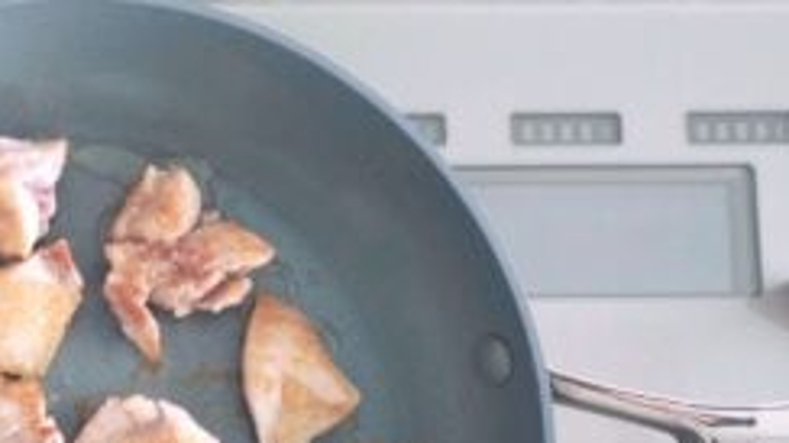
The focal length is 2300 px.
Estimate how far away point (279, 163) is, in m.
0.69
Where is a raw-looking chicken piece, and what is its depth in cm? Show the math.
Position in the image: (176, 257)
Opposite edges: (130, 341), (195, 182)
Apparent size = sqrt((195 - 130)^2 + (341 - 182)^2) = 172 px
Real size ≈ 5.0 cm
Depth = focal length * real size / apparent size = 2300 * 5.0 / 172 = 66.9 cm
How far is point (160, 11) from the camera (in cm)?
65.3
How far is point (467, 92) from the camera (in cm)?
68.7
